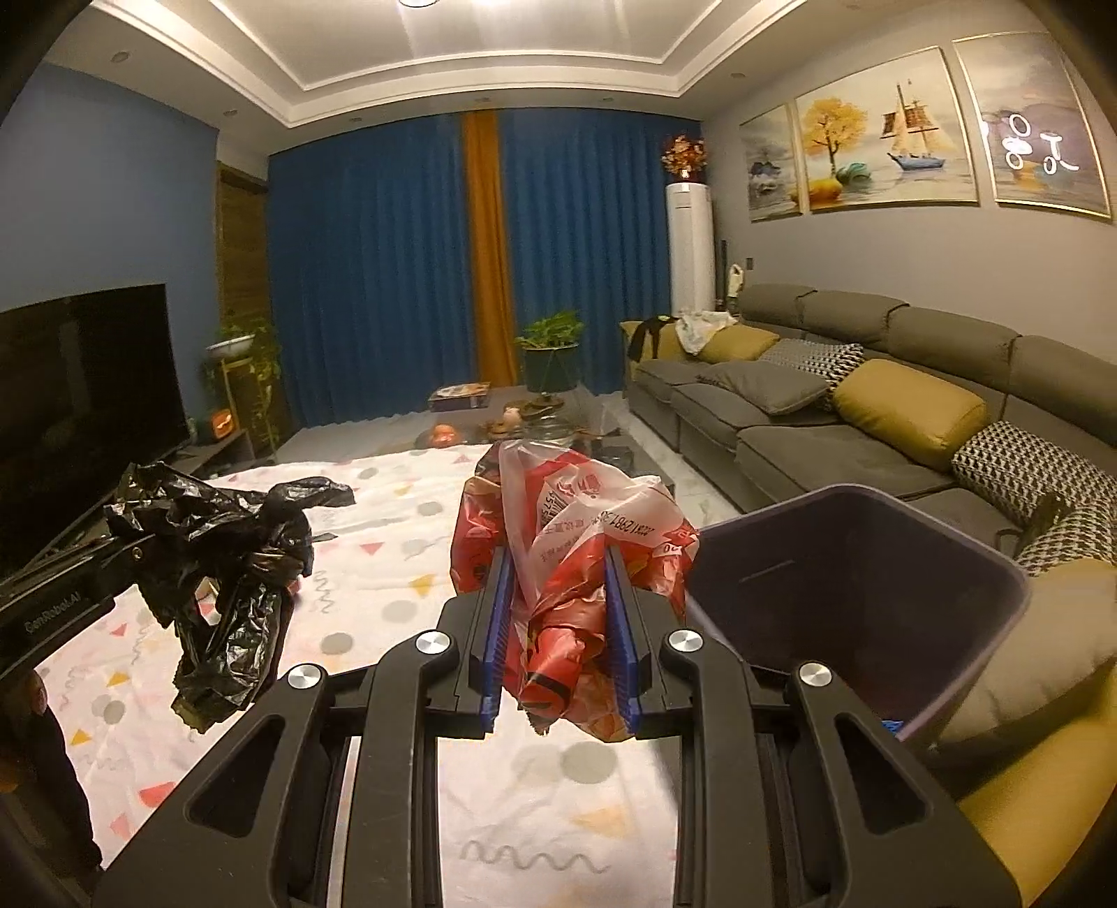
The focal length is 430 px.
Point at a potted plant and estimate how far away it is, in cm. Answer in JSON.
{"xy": [549, 341], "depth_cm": 143.1}
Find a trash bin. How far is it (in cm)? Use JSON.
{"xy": [843, 578], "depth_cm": 33.4}
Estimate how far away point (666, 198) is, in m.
2.929
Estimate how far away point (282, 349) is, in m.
2.879
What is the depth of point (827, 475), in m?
1.048
